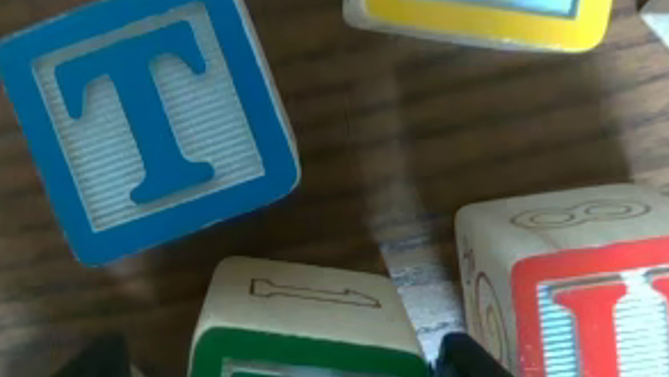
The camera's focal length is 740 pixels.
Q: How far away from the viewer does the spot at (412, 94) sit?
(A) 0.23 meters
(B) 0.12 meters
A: (B) 0.12 meters
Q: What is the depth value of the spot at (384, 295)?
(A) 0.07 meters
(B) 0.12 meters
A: (B) 0.12 meters
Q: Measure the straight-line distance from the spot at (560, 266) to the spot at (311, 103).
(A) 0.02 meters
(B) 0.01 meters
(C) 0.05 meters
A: (C) 0.05 meters
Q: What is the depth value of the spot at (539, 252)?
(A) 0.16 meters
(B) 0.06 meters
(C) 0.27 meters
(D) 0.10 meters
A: (D) 0.10 meters
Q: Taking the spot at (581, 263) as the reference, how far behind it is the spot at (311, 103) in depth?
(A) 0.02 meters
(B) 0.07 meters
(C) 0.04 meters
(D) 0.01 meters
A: (A) 0.02 meters
